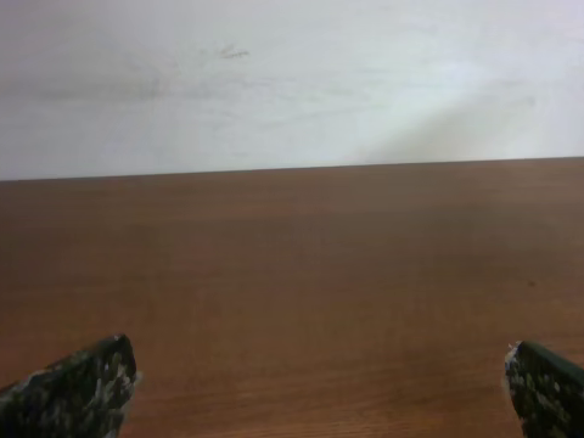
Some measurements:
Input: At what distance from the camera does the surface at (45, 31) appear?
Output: Around 53.0 cm.
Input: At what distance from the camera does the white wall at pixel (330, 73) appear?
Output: Around 56.0 cm.
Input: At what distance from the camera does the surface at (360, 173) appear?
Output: Around 60.1 cm.
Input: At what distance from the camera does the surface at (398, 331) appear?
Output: Around 32.3 cm.
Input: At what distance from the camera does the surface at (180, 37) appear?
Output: Around 53.5 cm.
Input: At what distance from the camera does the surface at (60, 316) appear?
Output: Around 36.3 cm.
